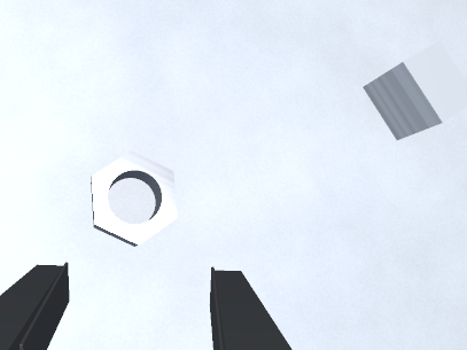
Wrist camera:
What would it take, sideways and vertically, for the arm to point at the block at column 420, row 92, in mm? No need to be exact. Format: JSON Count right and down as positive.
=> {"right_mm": 92, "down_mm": -39}
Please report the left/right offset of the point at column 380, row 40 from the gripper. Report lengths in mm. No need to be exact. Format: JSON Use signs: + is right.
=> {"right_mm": 91}
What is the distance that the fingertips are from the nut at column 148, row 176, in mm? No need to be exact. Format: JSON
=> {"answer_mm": 44}
